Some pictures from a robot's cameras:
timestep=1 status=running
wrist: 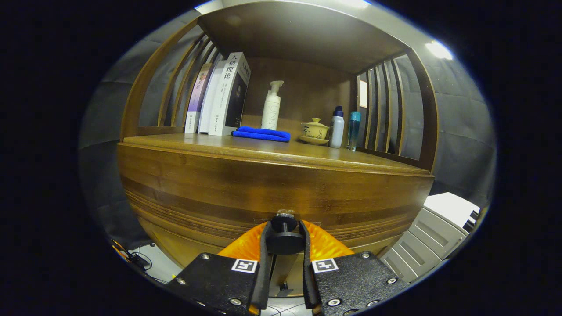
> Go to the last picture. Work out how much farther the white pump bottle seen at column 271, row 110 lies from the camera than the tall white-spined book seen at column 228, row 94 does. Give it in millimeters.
83 mm
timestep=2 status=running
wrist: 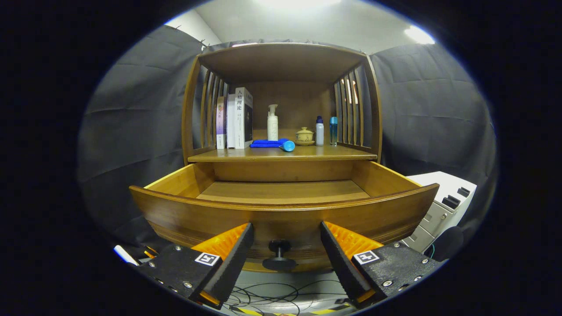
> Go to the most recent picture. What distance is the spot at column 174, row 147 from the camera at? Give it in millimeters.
755 mm
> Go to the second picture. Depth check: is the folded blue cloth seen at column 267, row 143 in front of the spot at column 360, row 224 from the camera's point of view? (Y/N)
N
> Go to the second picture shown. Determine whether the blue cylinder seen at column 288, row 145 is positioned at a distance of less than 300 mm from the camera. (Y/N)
N
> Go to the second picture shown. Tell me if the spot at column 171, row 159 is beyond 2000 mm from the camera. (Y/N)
N
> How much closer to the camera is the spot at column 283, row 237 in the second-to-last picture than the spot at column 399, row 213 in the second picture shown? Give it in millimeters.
36 mm
